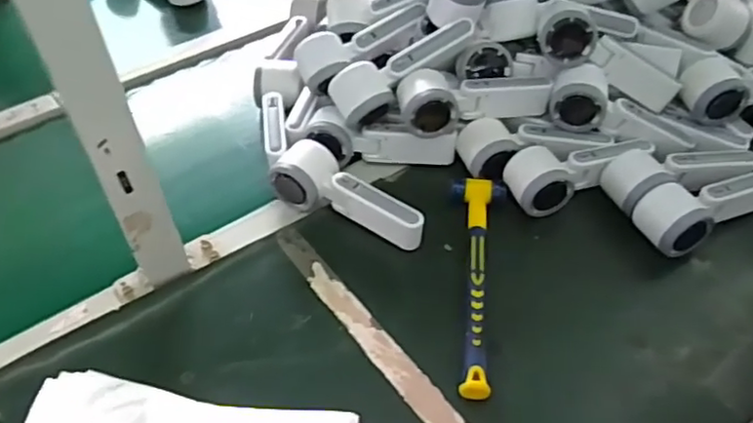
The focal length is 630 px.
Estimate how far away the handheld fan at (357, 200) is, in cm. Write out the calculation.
Endpoints: (280, 157), (417, 248)
Actual size ≈ 16.7 cm
Apparent size = sqrt((417 - 280)^2 + (248 - 157)^2) = 164 px
Depth = focal length * actual size / apparent size = 630 * 16.7 / 164 = 64.2 cm
